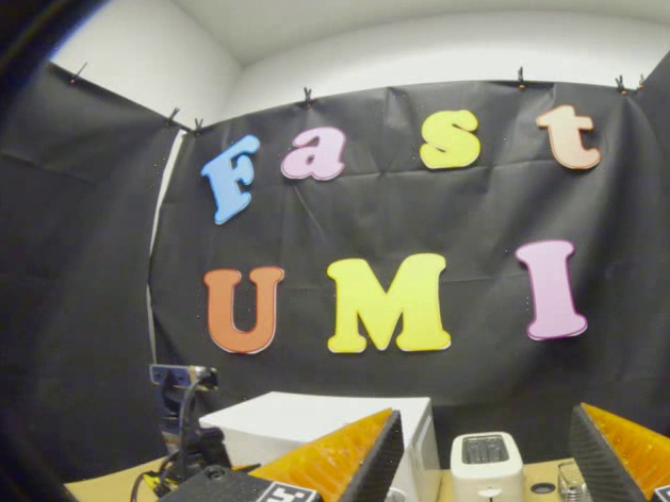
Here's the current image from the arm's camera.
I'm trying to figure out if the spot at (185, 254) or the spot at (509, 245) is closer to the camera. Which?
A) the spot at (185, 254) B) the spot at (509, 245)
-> B
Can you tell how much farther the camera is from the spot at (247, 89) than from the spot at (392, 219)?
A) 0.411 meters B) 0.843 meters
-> B
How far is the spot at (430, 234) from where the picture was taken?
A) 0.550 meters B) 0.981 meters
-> B
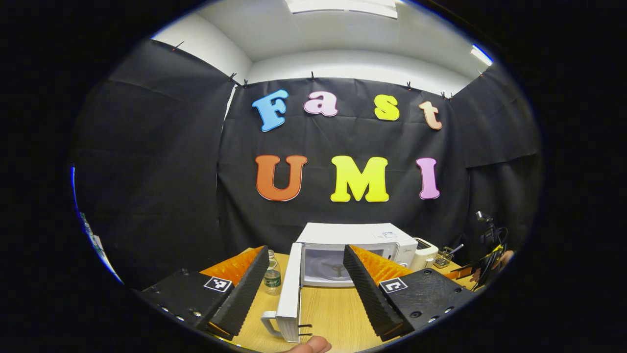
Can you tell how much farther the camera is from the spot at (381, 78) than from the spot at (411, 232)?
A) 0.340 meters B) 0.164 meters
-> B
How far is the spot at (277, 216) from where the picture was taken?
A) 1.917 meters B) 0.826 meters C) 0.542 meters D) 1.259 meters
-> B
